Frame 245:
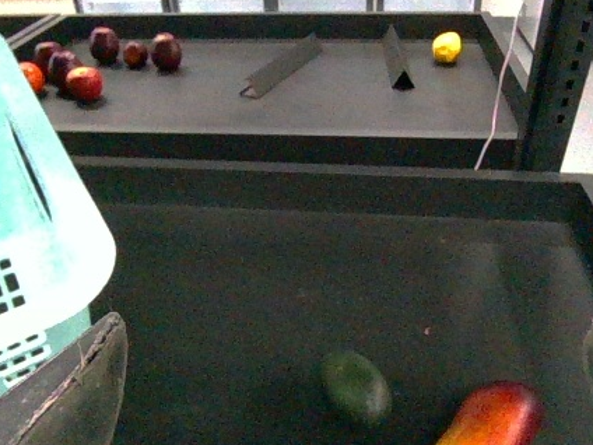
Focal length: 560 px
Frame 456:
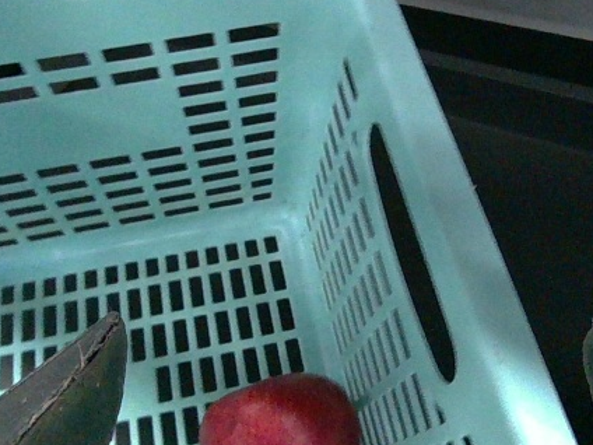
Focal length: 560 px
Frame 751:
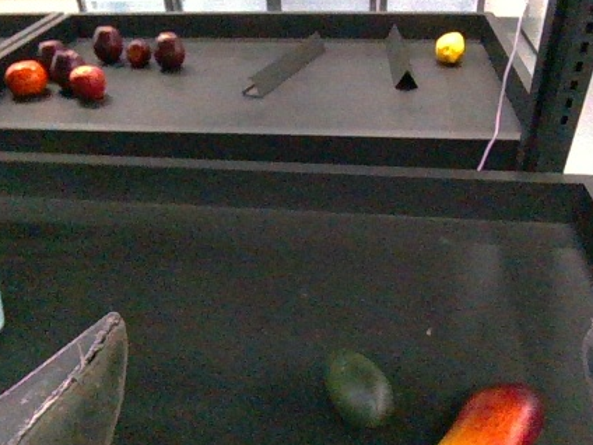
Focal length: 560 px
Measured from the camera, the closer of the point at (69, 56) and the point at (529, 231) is the point at (529, 231).
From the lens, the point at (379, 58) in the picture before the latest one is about 22 cm away.
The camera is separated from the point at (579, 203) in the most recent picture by 77 cm.
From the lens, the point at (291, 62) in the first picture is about 133 cm away.
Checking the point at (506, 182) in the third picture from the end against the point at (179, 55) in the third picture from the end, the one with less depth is the point at (506, 182) in the third picture from the end.
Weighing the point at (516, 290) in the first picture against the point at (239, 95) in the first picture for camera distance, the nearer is the point at (516, 290) in the first picture.
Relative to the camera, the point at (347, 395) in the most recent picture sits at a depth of 52 cm.
